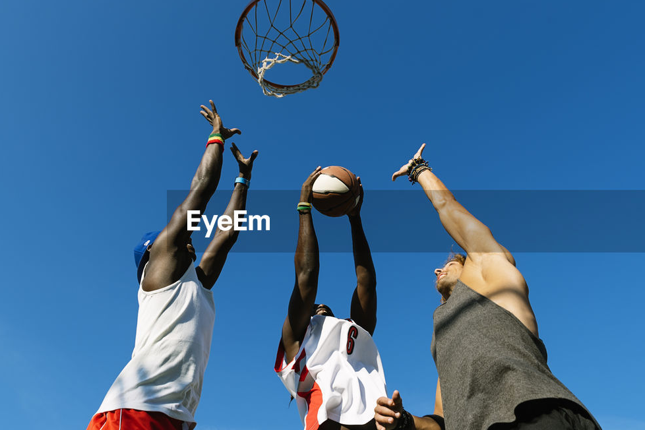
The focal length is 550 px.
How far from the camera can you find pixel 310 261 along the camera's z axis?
4685mm

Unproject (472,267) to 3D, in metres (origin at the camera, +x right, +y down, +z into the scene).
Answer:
(0.92, 0.33, 3.47)

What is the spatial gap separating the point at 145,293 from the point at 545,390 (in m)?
3.08

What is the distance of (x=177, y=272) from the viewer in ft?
14.6

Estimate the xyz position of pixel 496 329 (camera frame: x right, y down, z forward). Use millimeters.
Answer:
(903, 595, 2920)

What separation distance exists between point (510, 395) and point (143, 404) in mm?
2364

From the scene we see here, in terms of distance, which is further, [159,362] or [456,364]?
[159,362]

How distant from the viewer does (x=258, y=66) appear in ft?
20.3

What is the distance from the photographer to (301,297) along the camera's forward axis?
15.0ft

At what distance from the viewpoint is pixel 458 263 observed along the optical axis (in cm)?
408

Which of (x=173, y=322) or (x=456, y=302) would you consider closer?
(x=456, y=302)

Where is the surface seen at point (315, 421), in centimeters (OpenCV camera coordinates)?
(-5, 147, 393)

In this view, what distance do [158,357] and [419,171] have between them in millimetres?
2500

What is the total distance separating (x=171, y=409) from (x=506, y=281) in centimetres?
234

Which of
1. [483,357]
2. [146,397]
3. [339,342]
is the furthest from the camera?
[339,342]

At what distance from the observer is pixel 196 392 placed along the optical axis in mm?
4024

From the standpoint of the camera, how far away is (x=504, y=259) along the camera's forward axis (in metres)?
3.35

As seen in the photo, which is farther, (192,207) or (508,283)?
(192,207)

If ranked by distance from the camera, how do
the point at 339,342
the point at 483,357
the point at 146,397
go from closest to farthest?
the point at 483,357 → the point at 146,397 → the point at 339,342

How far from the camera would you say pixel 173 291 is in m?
4.32

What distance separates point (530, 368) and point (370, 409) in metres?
1.65

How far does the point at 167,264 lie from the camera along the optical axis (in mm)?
4482

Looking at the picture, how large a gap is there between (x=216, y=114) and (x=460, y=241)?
3162 mm
